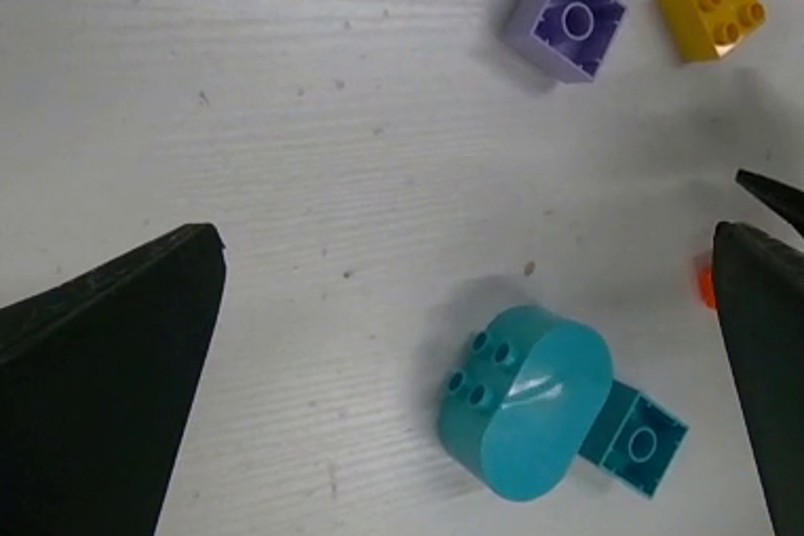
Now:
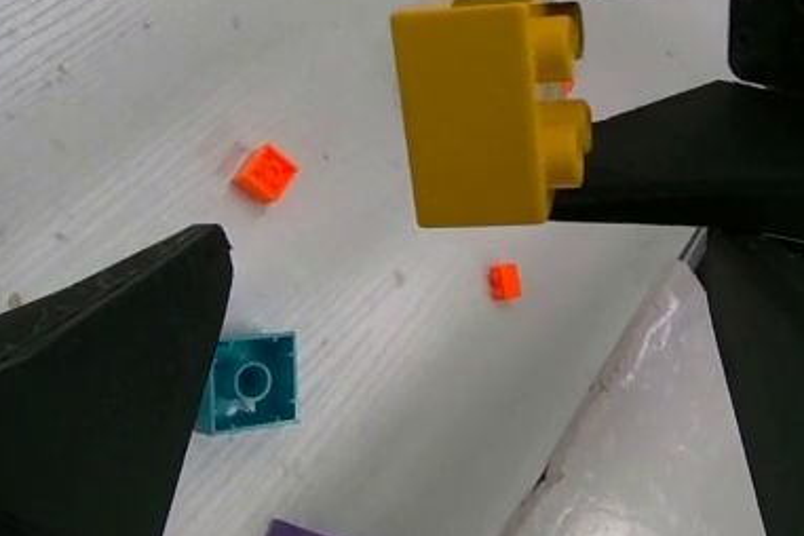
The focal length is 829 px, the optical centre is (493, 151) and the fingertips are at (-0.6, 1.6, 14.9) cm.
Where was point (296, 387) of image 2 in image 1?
[666, 469]
